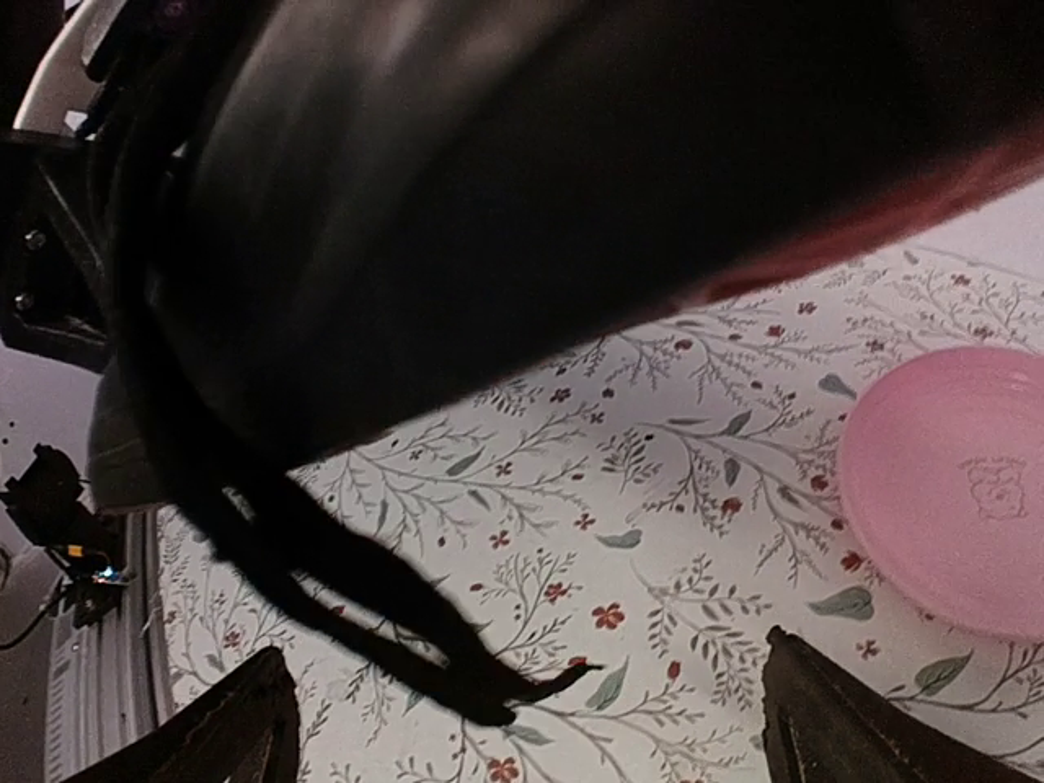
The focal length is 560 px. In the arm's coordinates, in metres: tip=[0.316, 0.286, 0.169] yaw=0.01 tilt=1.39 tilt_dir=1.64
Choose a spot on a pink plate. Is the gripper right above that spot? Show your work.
Pink plate: at (940, 460)
Where the gripper would land: below the picture
Offset right in the picture ≈ 0.191 m
Offset up in the picture ≈ 0.131 m
Picture right, in the arm's axes = (cos(yaw), sin(yaw)) = (cos(0.01), sin(0.01)) = (1.000, 0.010)
Picture up, in the arm's axes = (-sin(yaw), cos(yaw)) = (-0.010, 1.000)
Move = offset right · picture right + offset up · picture up = 0.191 · (1.000, 0.010) + 0.131 · (-0.010, 1.000) = (0.190, 0.133) m
Goal = tip + move = (0.316, 0.286) + (0.190, 0.133) = (0.506, 0.419) m
Distance to move = √(0.190² + 0.133²) = 0.232 m
Lined up (within 0.02 m)? 0.232 ≥ 0.02, so no
